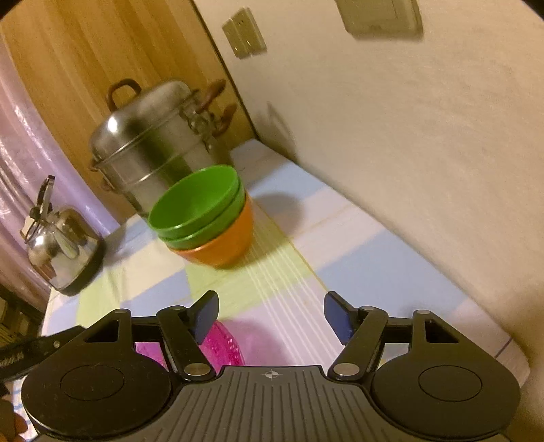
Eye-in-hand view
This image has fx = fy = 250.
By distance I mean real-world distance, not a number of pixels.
Could you work out the distance between the point at (91, 179) and the point at (369, 339)? 0.762 meters
Could you work out the distance between the point at (323, 203) and the point at (289, 25)? 0.276 meters
Could you work out the distance between the point at (157, 96) and the point at (283, 285)? 0.377 meters
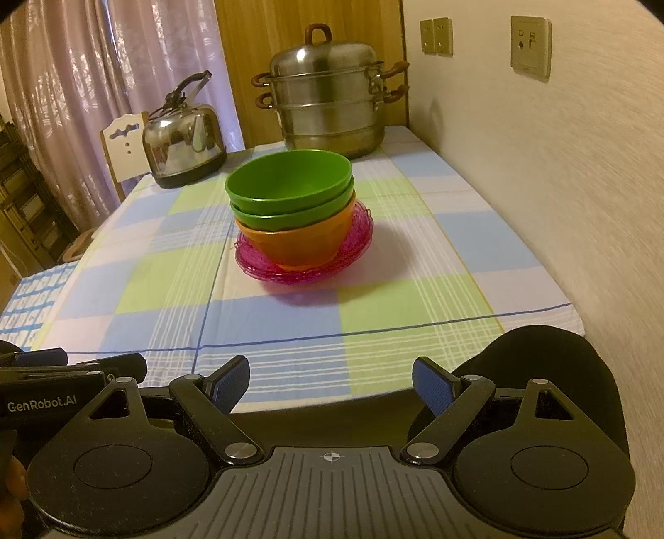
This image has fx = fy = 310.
Could you work out the distance between the point at (348, 277) and the point at (472, 297)? 0.156 meters
Could you work out the distance between the point at (475, 280) and the point at (380, 173)? 0.336 meters
Could you work out the distance between the point at (319, 382) and the point at (162, 265)? 0.350 meters
